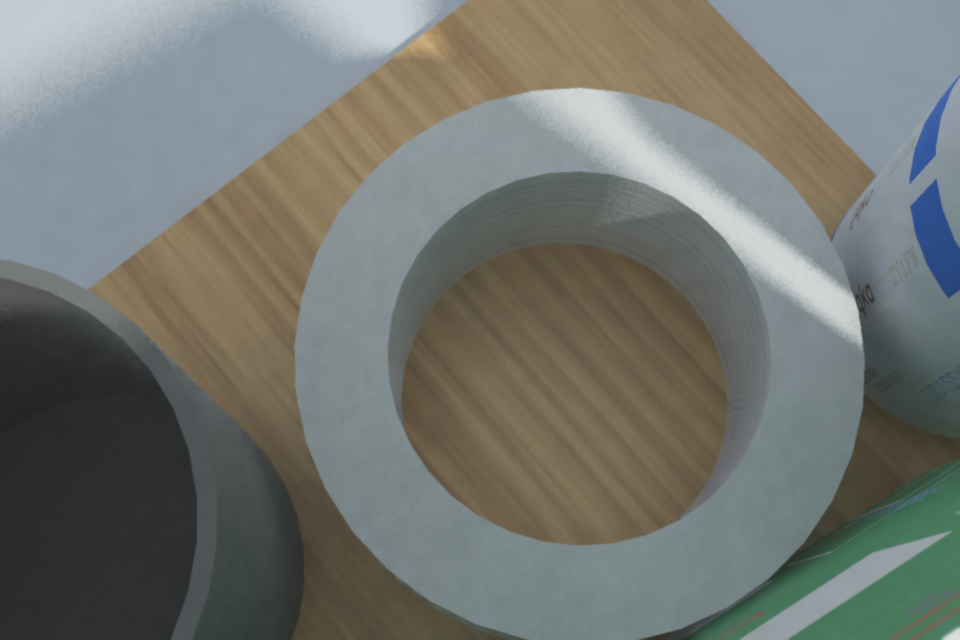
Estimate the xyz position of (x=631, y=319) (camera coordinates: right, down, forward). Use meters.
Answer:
(0.036, 0.000, 0.314)

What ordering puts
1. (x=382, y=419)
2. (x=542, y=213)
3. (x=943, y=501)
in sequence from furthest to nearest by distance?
1. (x=542, y=213)
2. (x=382, y=419)
3. (x=943, y=501)

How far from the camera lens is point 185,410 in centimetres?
20.4

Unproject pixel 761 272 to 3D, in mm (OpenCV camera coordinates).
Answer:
(57, -10, 267)

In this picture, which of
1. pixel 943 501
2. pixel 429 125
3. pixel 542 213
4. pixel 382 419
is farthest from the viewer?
pixel 429 125

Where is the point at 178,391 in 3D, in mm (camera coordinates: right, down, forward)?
(-47, 11, 205)

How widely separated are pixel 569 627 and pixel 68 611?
0.116m

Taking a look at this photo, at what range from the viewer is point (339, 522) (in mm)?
302

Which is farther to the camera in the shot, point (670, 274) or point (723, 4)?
point (723, 4)

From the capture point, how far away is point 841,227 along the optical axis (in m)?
0.303

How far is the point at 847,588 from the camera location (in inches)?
6.87

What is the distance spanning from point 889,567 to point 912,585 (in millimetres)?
28

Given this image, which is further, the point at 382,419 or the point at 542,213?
the point at 542,213

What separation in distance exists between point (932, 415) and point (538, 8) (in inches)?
5.41

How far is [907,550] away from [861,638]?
0.166 ft

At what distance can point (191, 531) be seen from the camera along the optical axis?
297mm

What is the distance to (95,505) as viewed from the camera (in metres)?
0.299

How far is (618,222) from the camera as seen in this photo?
0.298m

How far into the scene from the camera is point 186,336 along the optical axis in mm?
313

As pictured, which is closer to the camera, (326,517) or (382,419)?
(382,419)

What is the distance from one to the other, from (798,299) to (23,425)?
175mm

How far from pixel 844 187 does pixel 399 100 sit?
0.111m

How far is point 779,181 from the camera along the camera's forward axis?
0.271m
